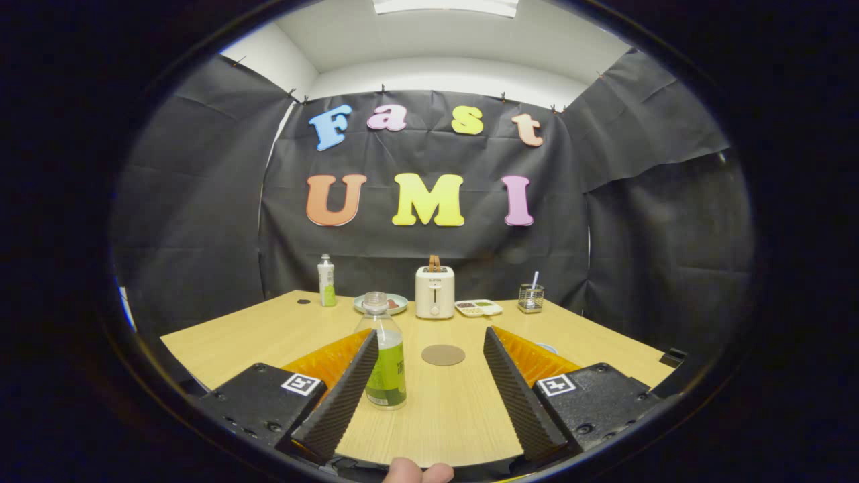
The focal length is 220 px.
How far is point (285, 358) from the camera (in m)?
0.283
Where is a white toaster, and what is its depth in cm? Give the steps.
Pixel: (435, 292)
Edge pixels: (415, 292), (453, 292)
Size in pixels = 453 - 415 = 38 px
True size ≈ 11.6 cm
Distance from the camera = focal length × true size / size in pixels = 220 × 11.6 / 38 = 67.2 cm
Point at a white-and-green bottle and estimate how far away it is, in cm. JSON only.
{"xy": [326, 281], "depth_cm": 67.5}
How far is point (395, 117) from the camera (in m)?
0.949
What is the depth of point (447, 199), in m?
0.971
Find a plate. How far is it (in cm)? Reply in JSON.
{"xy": [398, 300], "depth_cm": 78.8}
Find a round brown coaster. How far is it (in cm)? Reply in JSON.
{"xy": [442, 355], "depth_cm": 38.9}
